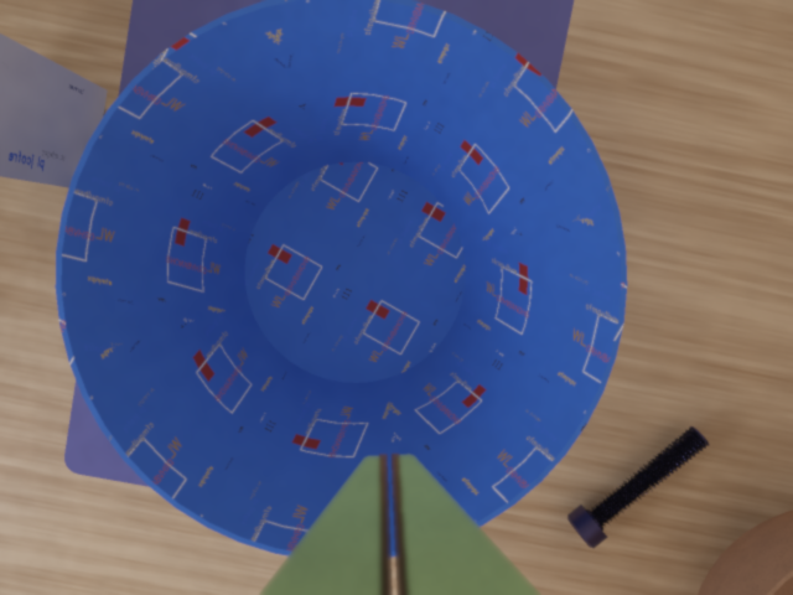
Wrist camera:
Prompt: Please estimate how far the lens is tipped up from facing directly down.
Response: 5 deg

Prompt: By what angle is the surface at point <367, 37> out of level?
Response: 64 deg

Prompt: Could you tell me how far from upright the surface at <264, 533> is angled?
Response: 24 deg

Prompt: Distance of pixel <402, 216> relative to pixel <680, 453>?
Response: 0.224 metres

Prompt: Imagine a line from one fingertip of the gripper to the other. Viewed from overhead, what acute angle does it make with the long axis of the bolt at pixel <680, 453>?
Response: 38 deg

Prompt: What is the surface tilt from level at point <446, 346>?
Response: 61 deg

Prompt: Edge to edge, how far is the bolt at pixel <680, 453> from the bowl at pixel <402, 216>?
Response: 0.114 metres

